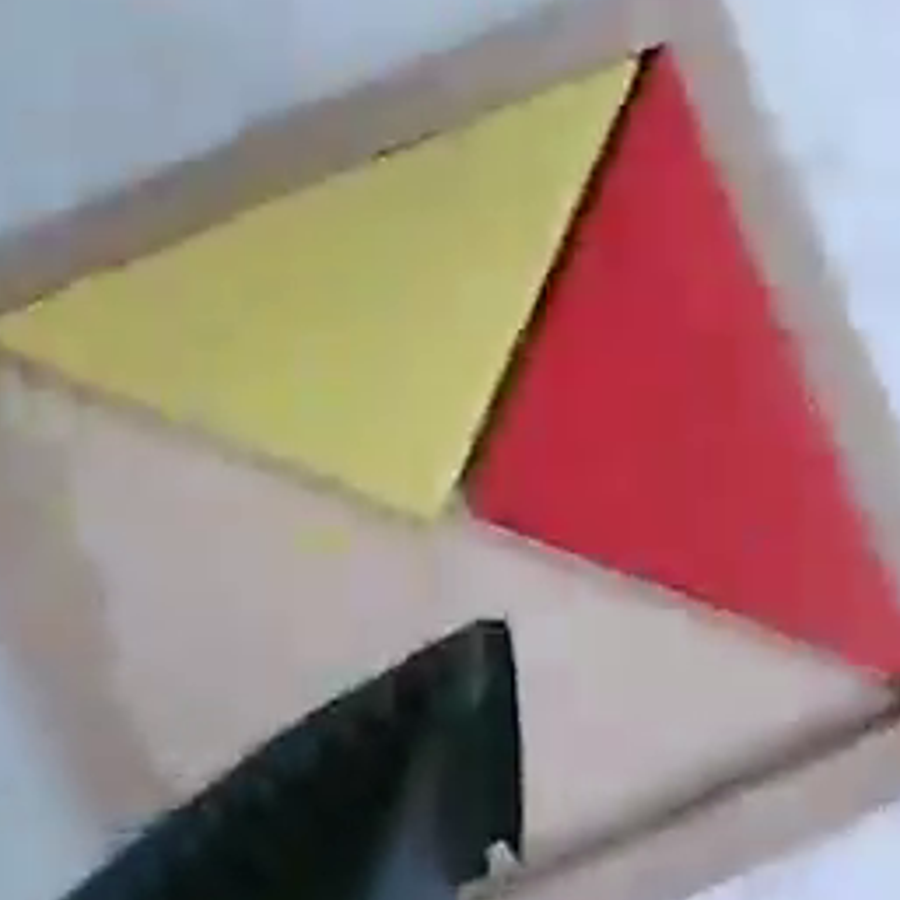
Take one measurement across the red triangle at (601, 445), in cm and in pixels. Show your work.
Real span: about 5.1 cm
Edge pixels: (469, 503), (803, 357)
Span in pixels = sqrt((803 - 469)^2 + (503 - 357)^2) = 365 px
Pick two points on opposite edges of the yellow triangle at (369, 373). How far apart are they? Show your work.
Real span: about 4.9 cm
Edge pixels: (297, 191), (428, 519)
Span in pixels = sqrt((428 - 297)^2 + (519 - 191)^2) = 353 px
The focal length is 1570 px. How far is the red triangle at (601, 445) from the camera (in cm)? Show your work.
Distance from the camera = focal length * real span / span in pixels = 1570 * 5.1 / 365 = 21.9 cm
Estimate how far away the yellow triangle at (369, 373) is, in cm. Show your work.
Distance from the camera = focal length * real span / span in pixels = 1570 * 4.9 / 353 = 21.8 cm
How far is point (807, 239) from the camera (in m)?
0.223
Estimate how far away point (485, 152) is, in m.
0.220
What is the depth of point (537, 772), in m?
0.222
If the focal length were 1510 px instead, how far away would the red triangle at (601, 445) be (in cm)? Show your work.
Distance from the camera = focal length * real span / span in pixels = 1510 * 5.1 / 365 = 21.1 cm
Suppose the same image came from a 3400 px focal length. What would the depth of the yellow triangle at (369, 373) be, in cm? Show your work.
Distance from the camera = focal length * real span / span in pixels = 3400 * 4.9 / 353 = 47.2 cm
